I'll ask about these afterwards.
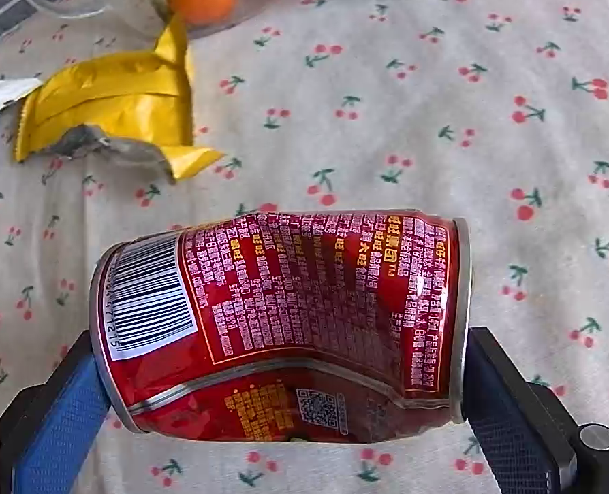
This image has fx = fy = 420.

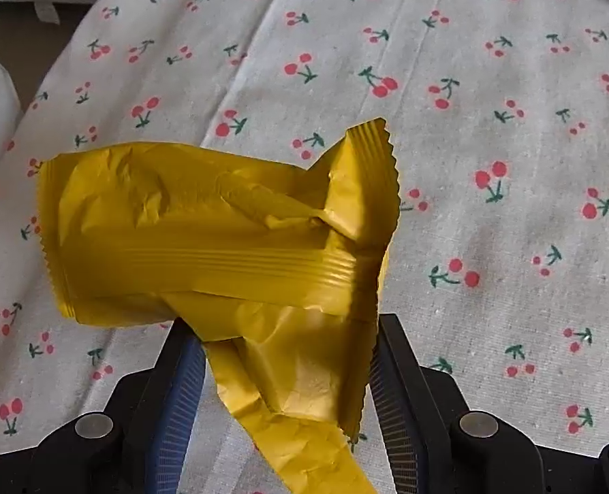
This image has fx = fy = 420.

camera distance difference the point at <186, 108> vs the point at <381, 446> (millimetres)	52
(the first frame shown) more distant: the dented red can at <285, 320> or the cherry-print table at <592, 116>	cherry-print table
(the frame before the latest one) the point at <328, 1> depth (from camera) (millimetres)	242
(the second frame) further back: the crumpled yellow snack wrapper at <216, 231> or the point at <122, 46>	point at <122, 46>
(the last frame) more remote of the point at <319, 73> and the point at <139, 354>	point at <319, 73>
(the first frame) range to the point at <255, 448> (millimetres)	167
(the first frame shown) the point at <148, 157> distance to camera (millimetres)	214
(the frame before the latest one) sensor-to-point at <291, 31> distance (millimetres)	238
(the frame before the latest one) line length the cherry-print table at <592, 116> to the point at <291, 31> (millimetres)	152
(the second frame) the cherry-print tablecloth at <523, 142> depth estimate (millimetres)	188
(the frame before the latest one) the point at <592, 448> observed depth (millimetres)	71
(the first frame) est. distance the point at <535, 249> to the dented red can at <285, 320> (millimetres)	113
